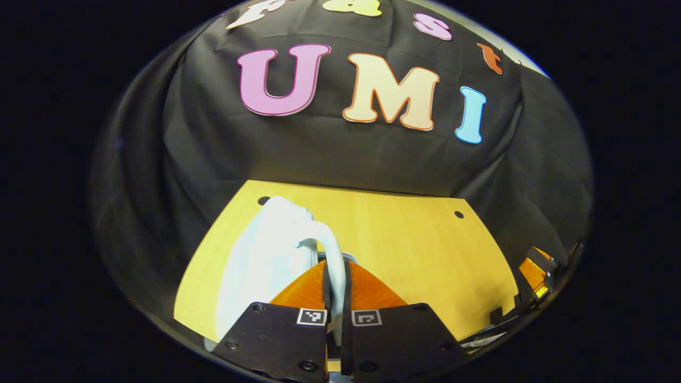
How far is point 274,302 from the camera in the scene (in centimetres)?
7.0

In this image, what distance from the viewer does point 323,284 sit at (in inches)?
3.77

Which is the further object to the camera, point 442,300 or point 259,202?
point 259,202

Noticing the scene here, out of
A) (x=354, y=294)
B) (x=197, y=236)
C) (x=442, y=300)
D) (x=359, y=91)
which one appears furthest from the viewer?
(x=197, y=236)

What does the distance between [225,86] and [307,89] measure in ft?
1.061

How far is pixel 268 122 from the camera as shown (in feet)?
1.742

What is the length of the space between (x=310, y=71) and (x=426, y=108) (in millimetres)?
420

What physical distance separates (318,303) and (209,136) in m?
0.784

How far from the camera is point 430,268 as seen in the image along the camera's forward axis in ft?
1.463

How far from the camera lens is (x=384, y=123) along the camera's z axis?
531 millimetres

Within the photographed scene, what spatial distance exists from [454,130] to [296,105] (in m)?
0.608

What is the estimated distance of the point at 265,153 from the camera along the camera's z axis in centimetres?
62.1

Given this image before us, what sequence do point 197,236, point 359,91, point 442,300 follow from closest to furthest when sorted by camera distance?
point 442,300, point 359,91, point 197,236

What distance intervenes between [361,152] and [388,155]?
10.5 cm

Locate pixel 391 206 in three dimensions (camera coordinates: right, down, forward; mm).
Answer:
(223, 64, 704)

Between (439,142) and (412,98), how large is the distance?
23.6 cm

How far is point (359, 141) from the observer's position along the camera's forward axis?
1.927 ft

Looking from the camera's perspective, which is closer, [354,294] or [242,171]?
[354,294]

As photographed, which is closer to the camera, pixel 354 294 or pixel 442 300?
pixel 354 294

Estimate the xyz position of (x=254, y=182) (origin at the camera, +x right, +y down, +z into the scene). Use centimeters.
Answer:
(-40.6, -6.2, 73.9)

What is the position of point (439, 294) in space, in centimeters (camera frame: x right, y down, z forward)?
(30.3, 34.7, 35.9)

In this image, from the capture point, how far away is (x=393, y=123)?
0.530 meters

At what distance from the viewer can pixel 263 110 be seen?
1.603 ft
